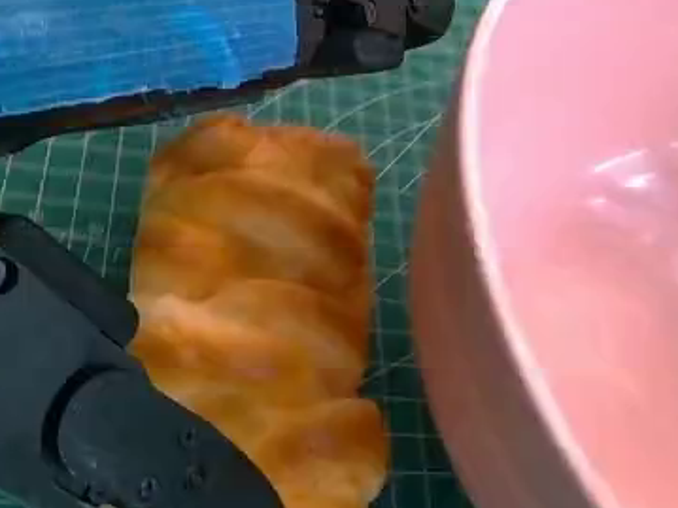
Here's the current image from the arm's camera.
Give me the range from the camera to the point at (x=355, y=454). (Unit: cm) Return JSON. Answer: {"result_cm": 15}
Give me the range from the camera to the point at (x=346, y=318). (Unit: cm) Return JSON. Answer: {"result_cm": 17}
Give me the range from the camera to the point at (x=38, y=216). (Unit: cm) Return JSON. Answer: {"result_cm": 20}
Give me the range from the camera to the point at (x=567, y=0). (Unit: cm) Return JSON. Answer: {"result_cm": 18}
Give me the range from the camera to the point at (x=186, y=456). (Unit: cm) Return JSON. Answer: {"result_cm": 10}
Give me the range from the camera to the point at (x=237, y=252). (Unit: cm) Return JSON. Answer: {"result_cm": 17}
